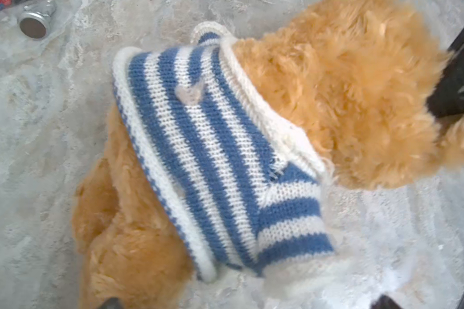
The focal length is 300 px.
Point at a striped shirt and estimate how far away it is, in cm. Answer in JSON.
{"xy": [232, 165], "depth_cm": 13.9}
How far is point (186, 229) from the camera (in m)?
0.140
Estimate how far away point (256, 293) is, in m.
0.256
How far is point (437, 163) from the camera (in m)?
0.151
